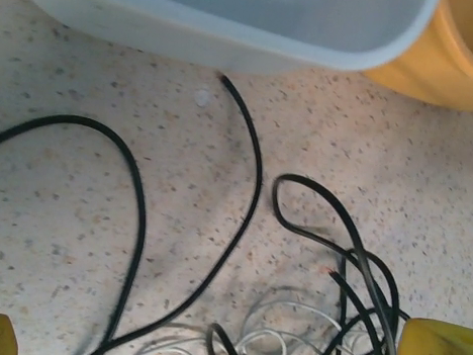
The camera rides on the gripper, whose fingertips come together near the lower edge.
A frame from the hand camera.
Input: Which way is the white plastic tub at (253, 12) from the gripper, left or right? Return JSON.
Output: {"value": "right"}
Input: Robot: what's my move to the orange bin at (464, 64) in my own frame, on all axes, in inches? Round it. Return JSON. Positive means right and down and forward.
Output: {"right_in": 4, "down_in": -2, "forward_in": 4}
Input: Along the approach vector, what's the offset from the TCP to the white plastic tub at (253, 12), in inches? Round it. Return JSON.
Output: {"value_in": 5}
